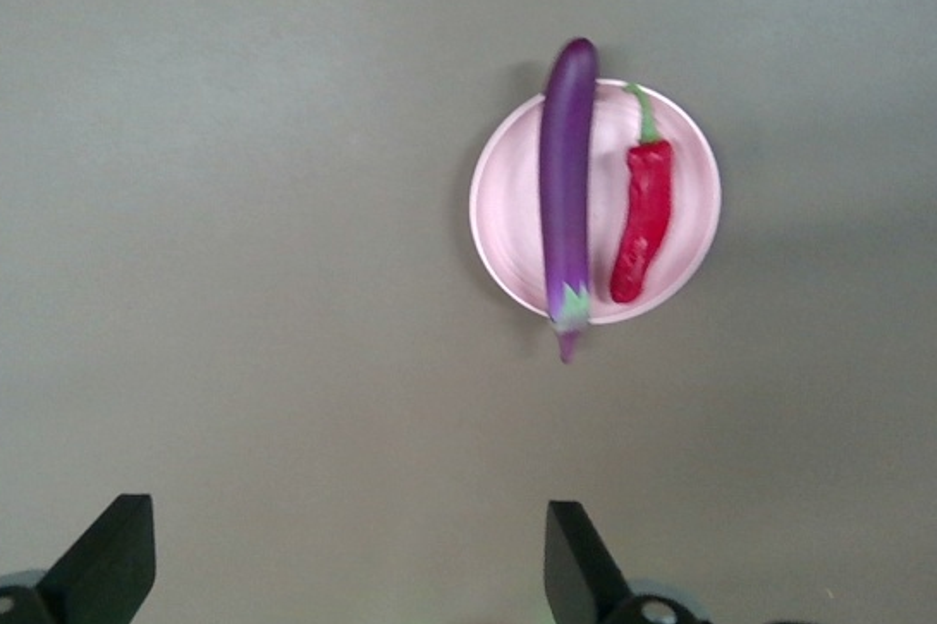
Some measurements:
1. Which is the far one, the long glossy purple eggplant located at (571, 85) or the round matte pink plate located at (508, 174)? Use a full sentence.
As for the long glossy purple eggplant located at (571, 85) and the round matte pink plate located at (508, 174), the farther away is the round matte pink plate.
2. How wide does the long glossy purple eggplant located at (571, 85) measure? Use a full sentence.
Side to side, the width of the long glossy purple eggplant located at (571, 85) is about 0.035 meters.
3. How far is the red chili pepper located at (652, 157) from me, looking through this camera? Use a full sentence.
The red chili pepper located at (652, 157) lies at roughly 0.508 meters from the camera.
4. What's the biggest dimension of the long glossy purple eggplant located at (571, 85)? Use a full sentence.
The true length of the long glossy purple eggplant located at (571, 85), not its pixel size, is 0.238 meters.
